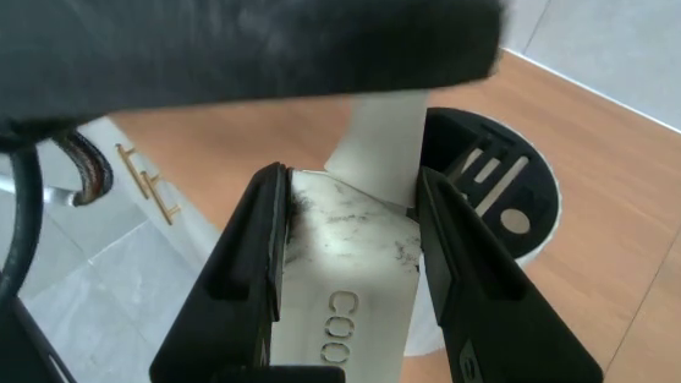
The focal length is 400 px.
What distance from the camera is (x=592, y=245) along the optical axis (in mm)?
508

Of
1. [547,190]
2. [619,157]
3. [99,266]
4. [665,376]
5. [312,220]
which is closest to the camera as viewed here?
[312,220]

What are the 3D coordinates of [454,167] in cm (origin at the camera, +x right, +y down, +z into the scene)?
(8.6, -1.8, 30.7)

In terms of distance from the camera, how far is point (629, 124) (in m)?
0.643

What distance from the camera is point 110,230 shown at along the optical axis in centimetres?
127.9

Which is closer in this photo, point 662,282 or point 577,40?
point 662,282

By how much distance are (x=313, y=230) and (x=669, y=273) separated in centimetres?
54.6

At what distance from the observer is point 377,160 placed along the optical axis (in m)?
0.130

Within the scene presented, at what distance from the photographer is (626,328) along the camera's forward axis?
445 mm

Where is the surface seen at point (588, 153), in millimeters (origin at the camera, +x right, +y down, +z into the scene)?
(366, -56, 603)

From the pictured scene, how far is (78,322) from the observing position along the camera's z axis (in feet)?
3.959

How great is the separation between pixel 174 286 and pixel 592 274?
119.7 cm

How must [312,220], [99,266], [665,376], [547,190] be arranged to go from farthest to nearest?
[99,266]
[665,376]
[547,190]
[312,220]

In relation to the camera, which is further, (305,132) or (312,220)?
(305,132)

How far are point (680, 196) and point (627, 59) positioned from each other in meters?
0.213

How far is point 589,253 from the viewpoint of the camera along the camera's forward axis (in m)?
0.501

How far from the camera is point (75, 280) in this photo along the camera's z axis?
1.277 meters

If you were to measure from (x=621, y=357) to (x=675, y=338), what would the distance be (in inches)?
2.74

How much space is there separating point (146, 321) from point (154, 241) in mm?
280

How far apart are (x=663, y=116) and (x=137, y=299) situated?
1.396 m

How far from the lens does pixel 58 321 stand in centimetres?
120.5

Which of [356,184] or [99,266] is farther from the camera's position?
[99,266]

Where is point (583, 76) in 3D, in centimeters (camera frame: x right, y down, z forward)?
(39.9, -18.9, 66.9)
